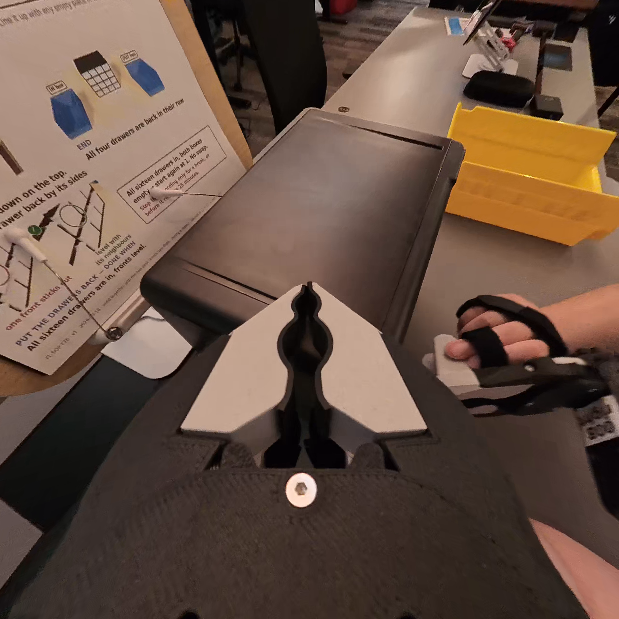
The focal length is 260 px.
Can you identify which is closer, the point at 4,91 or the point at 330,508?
the point at 330,508

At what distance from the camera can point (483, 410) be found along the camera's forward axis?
23.9 cm

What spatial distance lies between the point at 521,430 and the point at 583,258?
0.353 meters

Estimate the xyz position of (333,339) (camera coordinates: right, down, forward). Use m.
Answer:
(0.009, 0.011, 0.094)

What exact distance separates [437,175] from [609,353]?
21.5 cm

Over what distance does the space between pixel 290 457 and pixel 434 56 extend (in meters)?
1.418

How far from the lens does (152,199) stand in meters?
0.244

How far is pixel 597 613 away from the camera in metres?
0.179

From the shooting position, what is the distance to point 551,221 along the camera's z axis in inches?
17.40

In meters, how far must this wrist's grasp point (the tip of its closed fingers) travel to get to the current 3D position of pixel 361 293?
0.033

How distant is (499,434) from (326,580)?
37.2 cm

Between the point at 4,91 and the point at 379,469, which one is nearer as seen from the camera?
the point at 379,469

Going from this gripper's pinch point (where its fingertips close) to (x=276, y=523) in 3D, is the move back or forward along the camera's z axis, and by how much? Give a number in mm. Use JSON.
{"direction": "back", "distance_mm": 107}

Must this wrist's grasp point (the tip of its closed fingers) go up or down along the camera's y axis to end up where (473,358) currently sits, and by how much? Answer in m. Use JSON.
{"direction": "down", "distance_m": 0.056}

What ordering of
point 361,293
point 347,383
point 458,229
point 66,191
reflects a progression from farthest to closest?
point 458,229 → point 66,191 → point 361,293 → point 347,383

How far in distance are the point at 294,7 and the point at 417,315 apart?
1.036 metres

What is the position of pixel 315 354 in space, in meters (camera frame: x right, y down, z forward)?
(0.003, 0.024, 0.137)

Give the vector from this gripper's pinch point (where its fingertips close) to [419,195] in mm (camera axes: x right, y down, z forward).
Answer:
(86, -75, 50)

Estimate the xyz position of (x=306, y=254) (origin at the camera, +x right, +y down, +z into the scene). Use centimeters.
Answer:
(-0.2, -3.6, 17.1)

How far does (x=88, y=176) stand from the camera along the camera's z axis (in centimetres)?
20.3

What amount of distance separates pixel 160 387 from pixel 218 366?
31.4 centimetres

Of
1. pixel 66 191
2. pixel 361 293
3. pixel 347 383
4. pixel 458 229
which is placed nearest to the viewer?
pixel 347 383

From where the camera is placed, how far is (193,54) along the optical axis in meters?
0.255

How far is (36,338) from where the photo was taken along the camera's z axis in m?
0.191

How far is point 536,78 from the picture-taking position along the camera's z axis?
2.943ft

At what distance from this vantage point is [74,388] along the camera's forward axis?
334 mm
